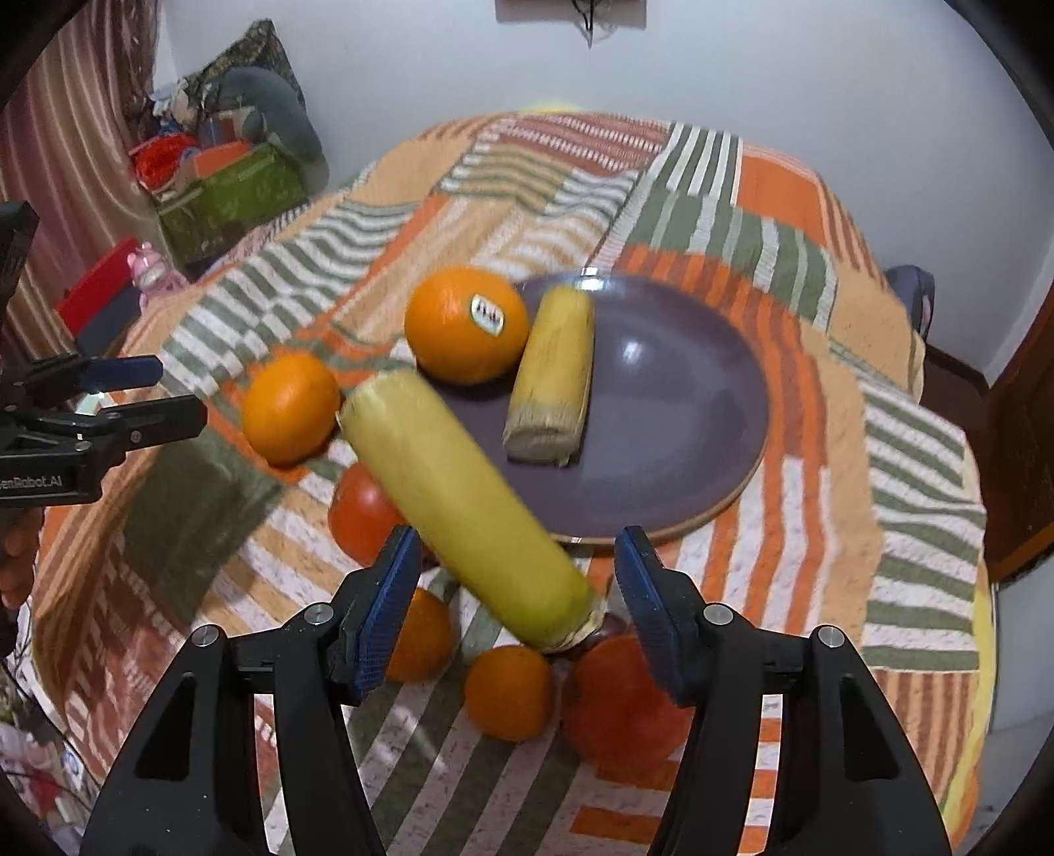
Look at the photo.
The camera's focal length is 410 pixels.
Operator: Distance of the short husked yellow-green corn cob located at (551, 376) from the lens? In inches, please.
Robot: 7.2 inches
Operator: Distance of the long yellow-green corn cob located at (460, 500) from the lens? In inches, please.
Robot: 4.9 inches
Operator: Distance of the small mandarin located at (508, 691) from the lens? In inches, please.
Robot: 4.3 inches
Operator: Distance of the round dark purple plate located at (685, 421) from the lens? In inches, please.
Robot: 7.6 inches
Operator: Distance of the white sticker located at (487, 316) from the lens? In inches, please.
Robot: 7.5 inches
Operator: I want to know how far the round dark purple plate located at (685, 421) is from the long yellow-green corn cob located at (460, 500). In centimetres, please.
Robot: 12.6 centimetres
